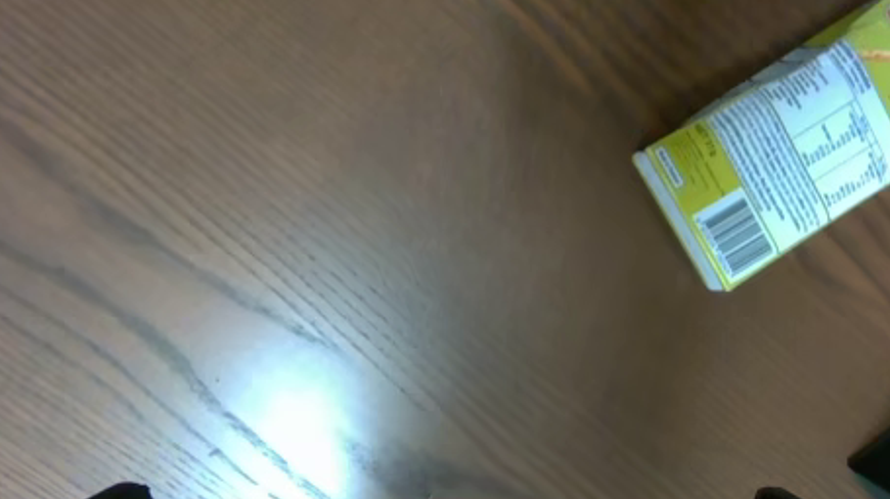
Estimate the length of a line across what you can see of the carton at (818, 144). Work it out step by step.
Physical span ≈ 7.7 cm
Edges: (769, 66), (857, 205)
Span in pixels = √((857 - 769)² + (205 - 66)²) = 165 px
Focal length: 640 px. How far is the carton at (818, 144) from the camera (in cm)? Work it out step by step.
Distance from the camera = focal length × physical span / span in pixels = 640 × 7.7 / 165 = 29.9 cm
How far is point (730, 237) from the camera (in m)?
0.295
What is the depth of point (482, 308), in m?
0.332
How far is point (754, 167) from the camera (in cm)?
29.0
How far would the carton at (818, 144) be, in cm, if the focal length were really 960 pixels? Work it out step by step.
Distance from the camera = focal length × physical span / span in pixels = 960 × 7.7 / 165 = 44.8 cm
